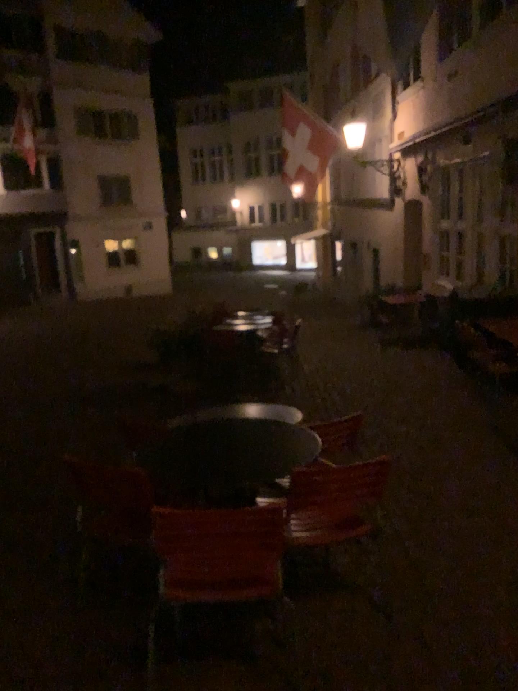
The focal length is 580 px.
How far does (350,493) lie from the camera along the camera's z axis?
240cm

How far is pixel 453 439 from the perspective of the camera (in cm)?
473

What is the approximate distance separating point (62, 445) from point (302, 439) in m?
3.06

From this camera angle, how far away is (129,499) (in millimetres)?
2346

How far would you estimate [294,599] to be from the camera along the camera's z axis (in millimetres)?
2668

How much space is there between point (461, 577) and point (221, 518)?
5.04ft

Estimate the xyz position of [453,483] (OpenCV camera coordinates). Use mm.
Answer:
(1309, 973, 3902)

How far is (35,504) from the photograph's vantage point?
3.74 m

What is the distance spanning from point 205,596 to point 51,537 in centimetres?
162

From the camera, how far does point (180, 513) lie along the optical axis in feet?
6.16

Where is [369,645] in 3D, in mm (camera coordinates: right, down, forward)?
(450, 1236, 2344)

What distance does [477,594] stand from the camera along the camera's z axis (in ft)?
8.71

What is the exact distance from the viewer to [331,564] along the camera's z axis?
297cm

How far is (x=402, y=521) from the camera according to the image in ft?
11.2

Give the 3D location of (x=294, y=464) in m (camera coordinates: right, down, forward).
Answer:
(0.15, 0.51, 2.36)
